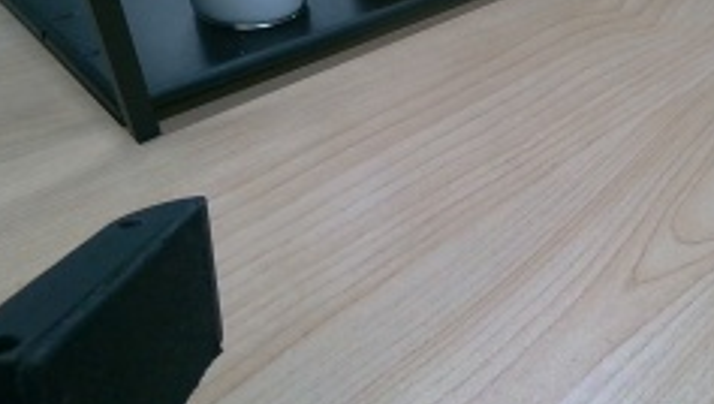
The point at (561, 200) — depth? Tell me briefly.

The depth is 25.1 cm.

Give the depth of the point at (462, 7) relative to the camera. Tell me briefly.

Looks like 38.7 cm.

Which of the point at (619, 366) and the point at (275, 197) is at the greater distance from the camera? Tell me briefly.

Probably the point at (275, 197).

If I'm looking through this camera, how far away is the point at (619, 61)? Tell me briefly.

The depth is 32.8 cm.

